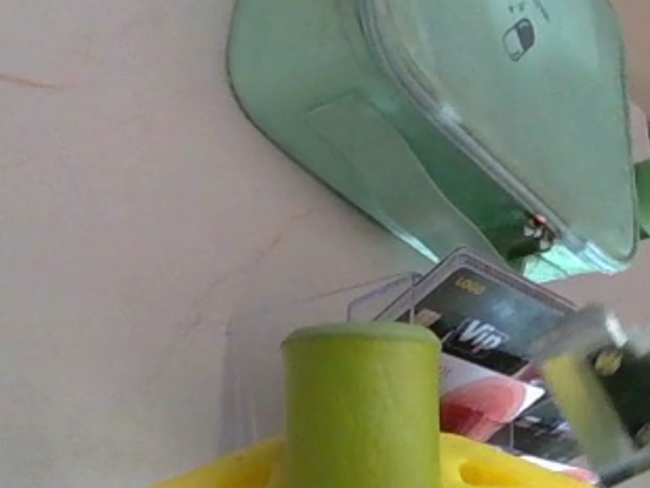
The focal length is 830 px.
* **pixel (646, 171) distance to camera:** 521 mm
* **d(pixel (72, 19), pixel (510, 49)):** 231 mm
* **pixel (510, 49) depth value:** 440 mm
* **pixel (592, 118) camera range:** 489 mm
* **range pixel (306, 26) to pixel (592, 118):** 214 mm
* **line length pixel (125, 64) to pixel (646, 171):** 340 mm
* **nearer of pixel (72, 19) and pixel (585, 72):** Pixel (72, 19)
